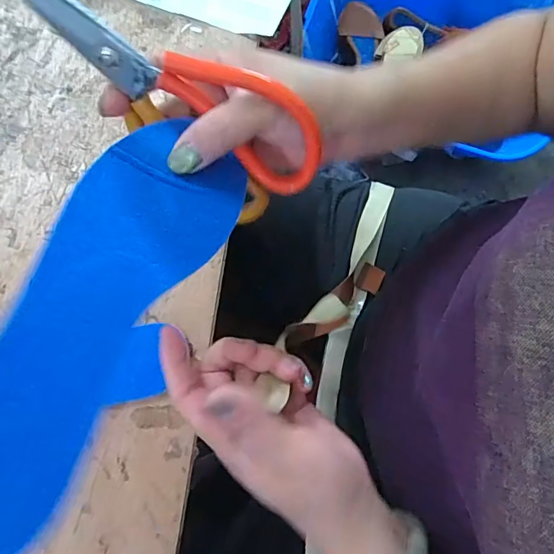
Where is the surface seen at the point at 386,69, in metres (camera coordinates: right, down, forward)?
(0.071, -0.135, 0.279)

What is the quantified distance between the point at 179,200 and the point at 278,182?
0.064 metres

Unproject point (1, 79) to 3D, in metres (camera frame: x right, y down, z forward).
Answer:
(-0.256, -0.184, 0.403)

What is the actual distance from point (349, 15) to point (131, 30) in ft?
2.669

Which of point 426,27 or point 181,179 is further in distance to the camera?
point 426,27

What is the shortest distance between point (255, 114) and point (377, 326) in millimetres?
252

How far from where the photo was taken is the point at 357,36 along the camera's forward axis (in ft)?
3.394

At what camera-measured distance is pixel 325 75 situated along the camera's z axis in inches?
10.00

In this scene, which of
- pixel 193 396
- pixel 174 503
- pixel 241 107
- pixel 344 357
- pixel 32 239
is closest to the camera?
pixel 241 107

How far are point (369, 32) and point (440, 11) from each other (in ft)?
1.037

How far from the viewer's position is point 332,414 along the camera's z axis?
473 mm

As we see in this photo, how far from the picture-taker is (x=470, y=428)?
0.736 feet

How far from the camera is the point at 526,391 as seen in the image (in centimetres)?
20.0

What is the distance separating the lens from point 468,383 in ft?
0.758

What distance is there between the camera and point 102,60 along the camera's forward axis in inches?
8.55

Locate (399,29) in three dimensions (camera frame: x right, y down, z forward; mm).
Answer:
(291, -589, 1012)

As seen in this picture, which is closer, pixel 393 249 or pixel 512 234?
pixel 512 234

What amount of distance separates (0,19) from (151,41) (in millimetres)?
153

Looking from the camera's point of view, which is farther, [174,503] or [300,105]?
[174,503]

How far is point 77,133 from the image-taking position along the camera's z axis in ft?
1.286

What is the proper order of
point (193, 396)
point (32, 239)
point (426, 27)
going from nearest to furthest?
point (193, 396) → point (32, 239) → point (426, 27)

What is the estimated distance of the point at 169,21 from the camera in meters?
0.413

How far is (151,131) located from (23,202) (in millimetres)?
209
